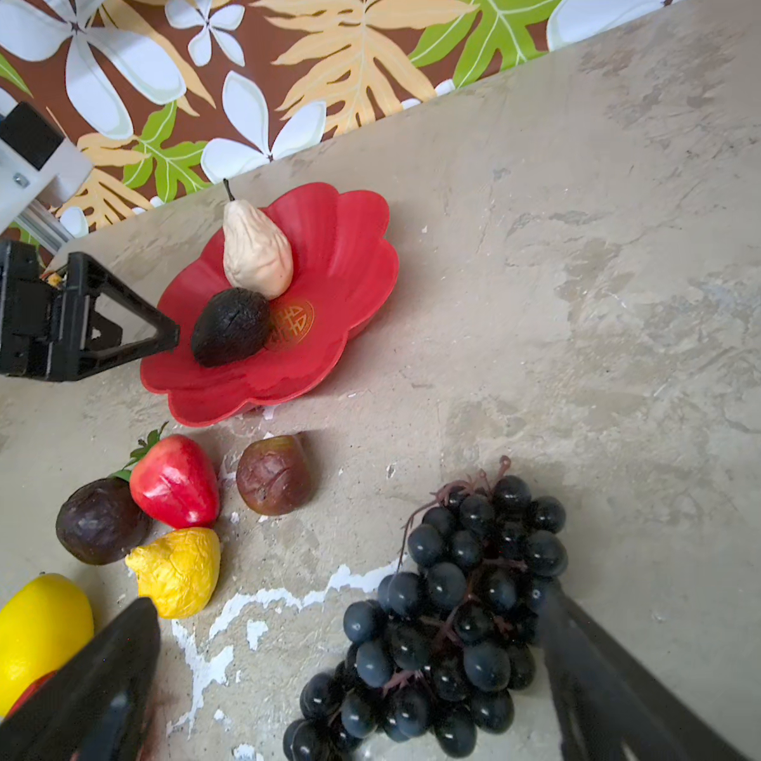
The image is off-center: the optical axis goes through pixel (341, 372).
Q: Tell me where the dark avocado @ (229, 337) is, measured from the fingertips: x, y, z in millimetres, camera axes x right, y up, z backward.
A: -101, 84, -283
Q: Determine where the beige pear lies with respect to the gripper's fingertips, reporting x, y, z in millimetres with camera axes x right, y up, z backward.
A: -81, 166, -294
